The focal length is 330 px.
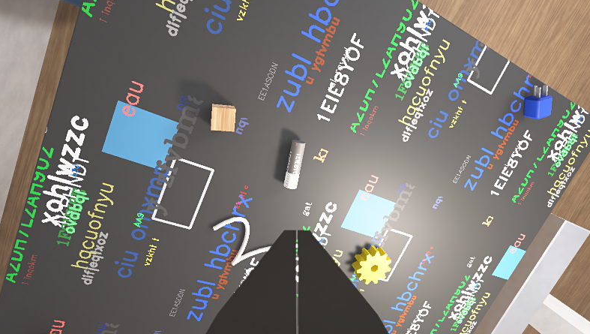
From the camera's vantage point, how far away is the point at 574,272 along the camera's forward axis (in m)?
2.07

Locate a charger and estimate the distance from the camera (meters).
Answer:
[537, 103], 0.498 meters

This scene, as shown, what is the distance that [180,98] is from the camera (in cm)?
39.7

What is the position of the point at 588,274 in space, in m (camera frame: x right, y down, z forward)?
(1.872, 0.684, 2.115)

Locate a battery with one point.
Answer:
(294,163)

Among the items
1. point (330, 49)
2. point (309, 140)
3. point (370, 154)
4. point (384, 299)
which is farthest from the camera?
point (384, 299)

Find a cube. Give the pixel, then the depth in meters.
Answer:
[223, 118], 0.389 meters

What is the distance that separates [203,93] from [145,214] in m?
0.18

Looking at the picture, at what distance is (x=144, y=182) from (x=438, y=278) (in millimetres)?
519

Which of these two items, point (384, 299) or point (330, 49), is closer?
point (330, 49)

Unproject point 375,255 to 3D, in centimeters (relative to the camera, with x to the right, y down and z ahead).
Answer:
(12.8, 14.0, 52.1)

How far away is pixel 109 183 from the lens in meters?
0.41

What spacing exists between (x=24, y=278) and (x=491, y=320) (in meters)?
1.42

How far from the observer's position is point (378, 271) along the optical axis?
1.746 feet

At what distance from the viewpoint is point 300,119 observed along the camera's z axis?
17.39 inches

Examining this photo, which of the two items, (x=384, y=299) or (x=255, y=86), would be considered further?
(x=384, y=299)

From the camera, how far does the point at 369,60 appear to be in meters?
0.44

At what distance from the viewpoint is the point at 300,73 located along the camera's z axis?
42.2 centimetres

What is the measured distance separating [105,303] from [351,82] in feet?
1.50

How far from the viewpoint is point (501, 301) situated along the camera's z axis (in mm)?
1225

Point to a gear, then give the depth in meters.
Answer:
(371,264), 0.524 meters
